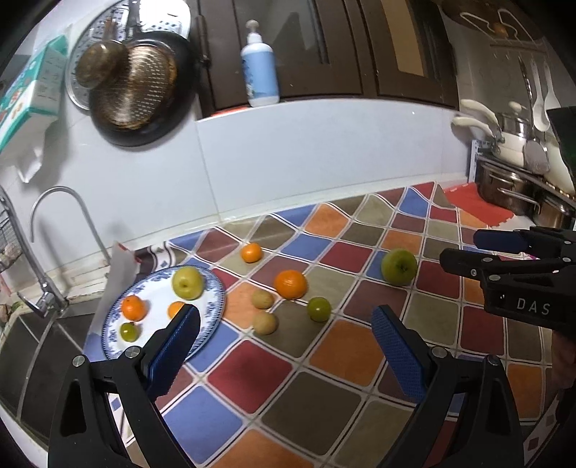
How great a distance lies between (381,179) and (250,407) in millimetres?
490

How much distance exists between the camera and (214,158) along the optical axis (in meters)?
0.367

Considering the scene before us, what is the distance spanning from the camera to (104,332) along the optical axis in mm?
235

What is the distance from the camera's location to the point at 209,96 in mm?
358

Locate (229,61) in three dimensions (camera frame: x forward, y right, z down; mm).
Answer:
(326, -114, -374)

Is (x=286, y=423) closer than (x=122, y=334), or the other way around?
(x=286, y=423)

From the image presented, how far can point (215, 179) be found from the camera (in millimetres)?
387

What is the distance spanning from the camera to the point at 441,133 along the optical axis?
424 mm

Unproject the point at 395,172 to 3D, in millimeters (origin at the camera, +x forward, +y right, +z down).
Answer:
(455, 259, -170)

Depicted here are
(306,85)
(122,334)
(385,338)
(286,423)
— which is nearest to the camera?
(385,338)

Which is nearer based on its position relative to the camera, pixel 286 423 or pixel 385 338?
pixel 385 338

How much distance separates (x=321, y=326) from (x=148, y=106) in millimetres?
412

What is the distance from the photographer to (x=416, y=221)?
0.399 meters

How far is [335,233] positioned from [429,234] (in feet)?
0.606

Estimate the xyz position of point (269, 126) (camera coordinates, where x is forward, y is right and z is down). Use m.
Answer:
(0.359, -0.030, -0.212)

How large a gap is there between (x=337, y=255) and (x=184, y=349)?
0.965ft

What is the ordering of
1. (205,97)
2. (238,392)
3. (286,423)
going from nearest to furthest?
(286,423) < (238,392) < (205,97)

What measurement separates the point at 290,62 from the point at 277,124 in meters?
0.173

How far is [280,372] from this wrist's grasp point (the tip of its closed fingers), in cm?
11.4

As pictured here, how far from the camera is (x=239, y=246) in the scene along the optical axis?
16.41 inches

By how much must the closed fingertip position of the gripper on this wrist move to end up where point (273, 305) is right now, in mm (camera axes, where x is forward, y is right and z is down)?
(148, -15, 44)

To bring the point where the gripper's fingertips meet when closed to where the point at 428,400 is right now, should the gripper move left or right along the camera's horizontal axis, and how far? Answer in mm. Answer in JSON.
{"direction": "right", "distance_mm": 42}

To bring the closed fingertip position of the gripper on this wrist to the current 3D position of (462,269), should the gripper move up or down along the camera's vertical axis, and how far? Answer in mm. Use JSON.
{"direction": "up", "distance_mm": 18}

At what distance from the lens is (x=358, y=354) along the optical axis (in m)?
0.198

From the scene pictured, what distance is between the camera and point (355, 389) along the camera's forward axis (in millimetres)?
166

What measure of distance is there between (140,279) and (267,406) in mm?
341

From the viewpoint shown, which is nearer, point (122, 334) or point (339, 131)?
point (122, 334)
